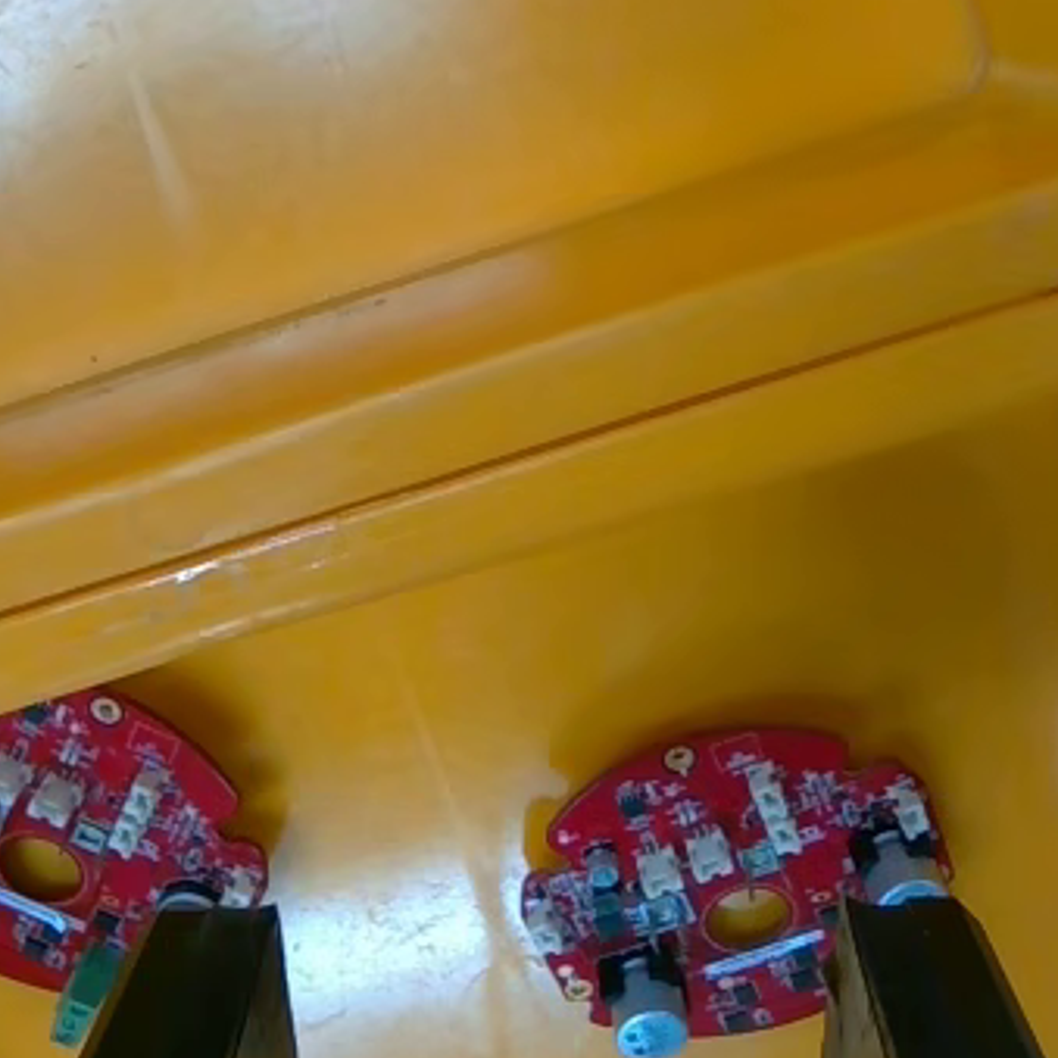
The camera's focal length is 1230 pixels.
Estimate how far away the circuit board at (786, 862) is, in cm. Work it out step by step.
Real span ≈ 8.9 cm
Endpoints: (539, 945), (933, 814)
Span in pixels = √((933 - 539)² + (945 - 814)²) = 415 px
Depth = focal length · real span / span in pixels = 1230 · 8.9 / 415 = 26.4 cm
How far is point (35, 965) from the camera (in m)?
0.277
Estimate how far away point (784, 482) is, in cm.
25.0
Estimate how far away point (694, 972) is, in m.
0.275
